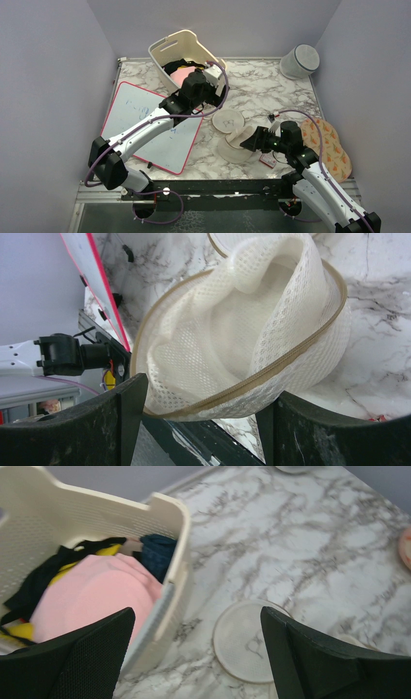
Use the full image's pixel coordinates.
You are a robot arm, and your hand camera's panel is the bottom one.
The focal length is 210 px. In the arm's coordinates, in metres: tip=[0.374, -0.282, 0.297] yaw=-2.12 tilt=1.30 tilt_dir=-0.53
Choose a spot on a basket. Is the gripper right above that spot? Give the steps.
Basket: at (183, 538)
Going straight down, the gripper lands at: (209, 654)
Gap right in the picture ≈ -0.027 m
Gap up in the picture ≈ 0.123 m
Picture right, in the arm's axes = (cos(yaw), sin(yaw)) = (cos(-2.12), sin(-2.12)) = (-0.522, -0.853)
Picture up, in the arm's axes = (-sin(yaw), cos(yaw)) = (0.853, -0.522)
Move = gap right * picture right + gap up * picture up = -0.027 * (-0.522, -0.853) + 0.123 * (0.853, -0.522) = (0.119, -0.041) m
New position = tip + move = (0.374, -0.282) + (0.119, -0.041) = (0.493, -0.323) m
Length of the move = sqrt(0.119^2 + (-0.041)^2) = 0.126 m
Lined up (within 0.02 m)? 0.126 >= 0.02, so no
